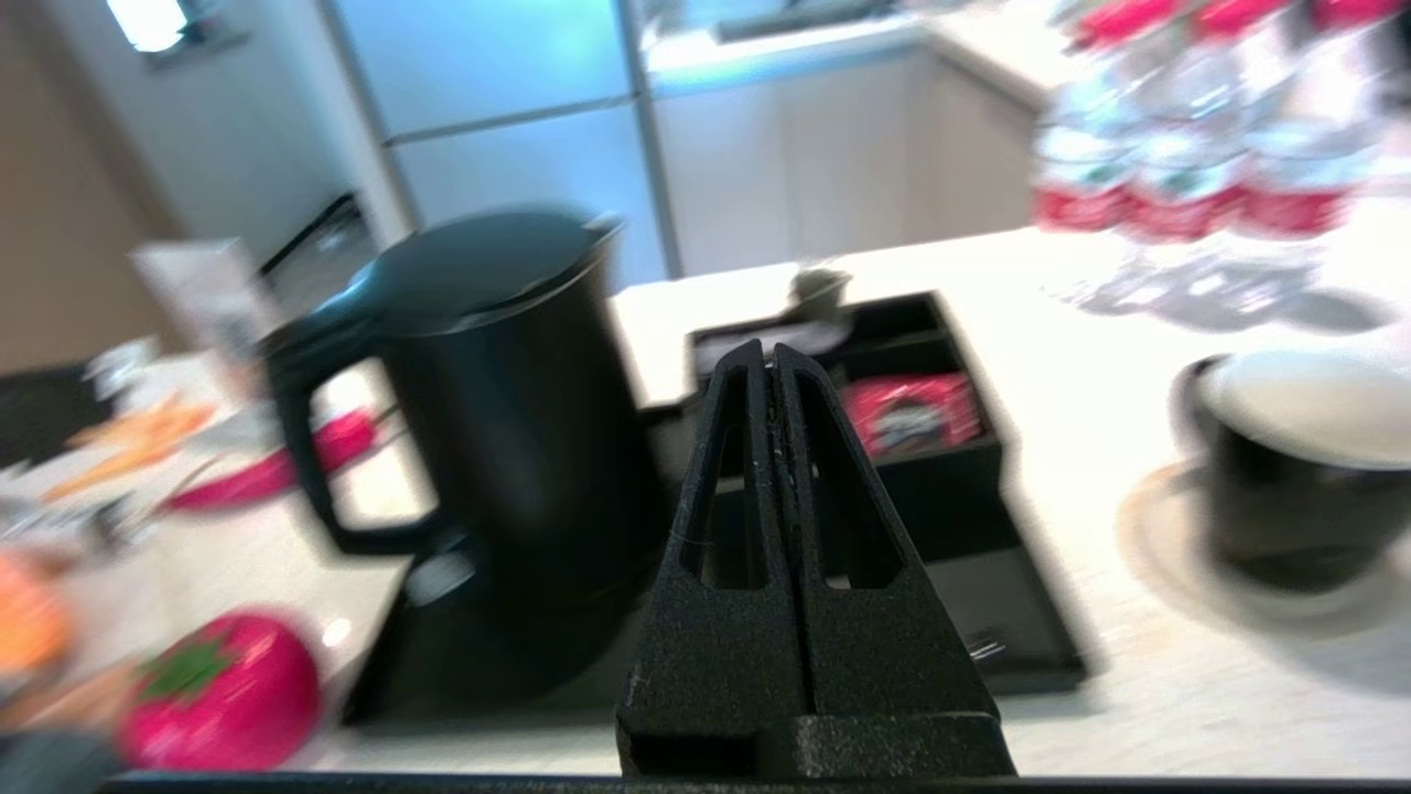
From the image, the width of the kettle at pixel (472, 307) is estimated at 6.2 inches.
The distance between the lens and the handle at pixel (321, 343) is 12.1 inches.
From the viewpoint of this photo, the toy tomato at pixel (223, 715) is 12.3 inches away.
